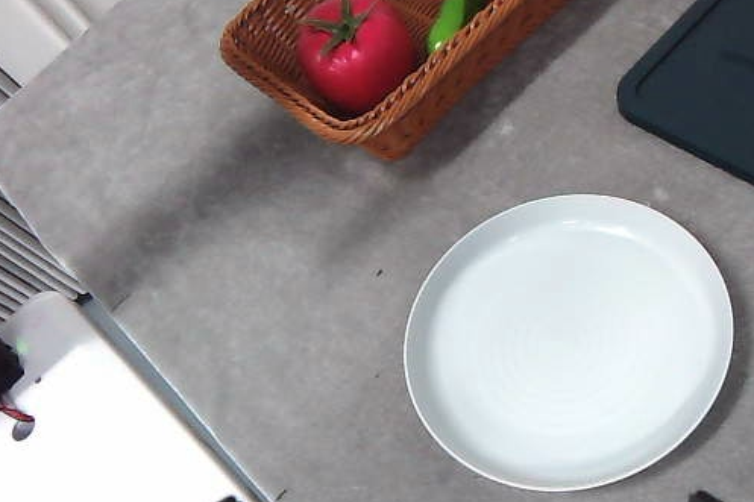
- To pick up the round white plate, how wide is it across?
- That'd be about 7.3 inches.
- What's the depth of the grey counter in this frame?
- Looks like 20.1 inches.
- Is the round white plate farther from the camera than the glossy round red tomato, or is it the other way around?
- The glossy round red tomato is further.
